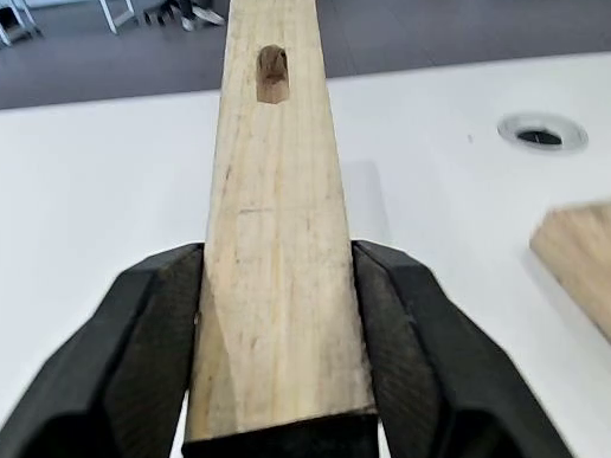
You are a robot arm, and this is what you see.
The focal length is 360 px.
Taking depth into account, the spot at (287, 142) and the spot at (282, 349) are 3 inches apart.
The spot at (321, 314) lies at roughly 3 inches from the camera.
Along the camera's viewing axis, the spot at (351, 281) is 3 inches out.
